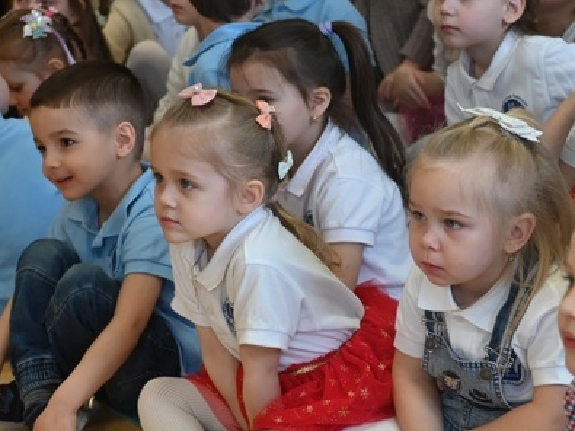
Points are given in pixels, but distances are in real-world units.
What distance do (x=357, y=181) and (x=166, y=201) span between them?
0.37 m

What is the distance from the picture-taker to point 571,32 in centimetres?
284

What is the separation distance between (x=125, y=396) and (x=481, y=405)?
26.3 inches

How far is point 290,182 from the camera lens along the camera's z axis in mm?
2217

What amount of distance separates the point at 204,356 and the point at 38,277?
366 millimetres

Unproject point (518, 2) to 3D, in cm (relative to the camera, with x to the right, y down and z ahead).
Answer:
(45, -41, 254)

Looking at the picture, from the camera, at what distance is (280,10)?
3020 mm

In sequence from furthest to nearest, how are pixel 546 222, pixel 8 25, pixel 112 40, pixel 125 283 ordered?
pixel 112 40 > pixel 8 25 > pixel 125 283 > pixel 546 222

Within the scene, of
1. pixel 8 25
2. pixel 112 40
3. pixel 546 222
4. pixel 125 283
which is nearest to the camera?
pixel 546 222

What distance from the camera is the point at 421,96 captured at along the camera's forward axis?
2.95m

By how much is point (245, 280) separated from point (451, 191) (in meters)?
0.37

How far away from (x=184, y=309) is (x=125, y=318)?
0.47ft

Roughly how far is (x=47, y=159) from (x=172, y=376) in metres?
0.43

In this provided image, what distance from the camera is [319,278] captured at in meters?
1.97

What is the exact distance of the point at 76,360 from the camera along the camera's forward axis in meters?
2.26

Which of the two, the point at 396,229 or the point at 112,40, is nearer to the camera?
the point at 396,229

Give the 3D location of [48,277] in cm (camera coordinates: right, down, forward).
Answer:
(-41, 11, 226)

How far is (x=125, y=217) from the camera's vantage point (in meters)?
2.27

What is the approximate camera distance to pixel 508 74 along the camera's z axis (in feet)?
8.27

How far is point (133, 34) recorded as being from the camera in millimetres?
3562

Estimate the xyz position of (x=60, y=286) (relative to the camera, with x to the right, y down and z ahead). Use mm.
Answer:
(-379, 118, 2190)

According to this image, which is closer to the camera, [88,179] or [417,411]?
[417,411]
